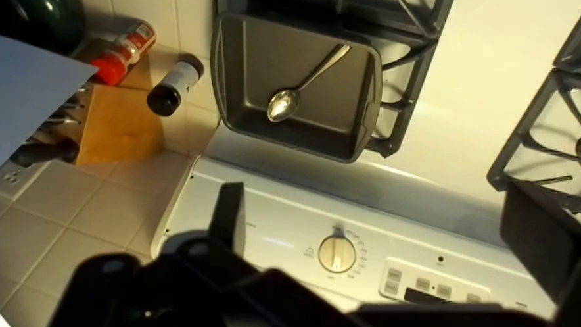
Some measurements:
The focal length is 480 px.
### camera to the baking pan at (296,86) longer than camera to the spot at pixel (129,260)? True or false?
true

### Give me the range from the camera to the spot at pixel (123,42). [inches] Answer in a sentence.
The distance from the camera to the spot at pixel (123,42) is 27.9 in.

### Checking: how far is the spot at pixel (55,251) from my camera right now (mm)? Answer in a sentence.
The camera is separated from the spot at pixel (55,251) by 813 mm.

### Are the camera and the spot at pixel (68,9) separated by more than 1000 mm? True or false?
false

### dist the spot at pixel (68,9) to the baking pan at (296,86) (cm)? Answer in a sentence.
The distance of the spot at pixel (68,9) from the baking pan at (296,86) is about 36.1 cm.

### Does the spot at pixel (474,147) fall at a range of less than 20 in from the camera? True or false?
false

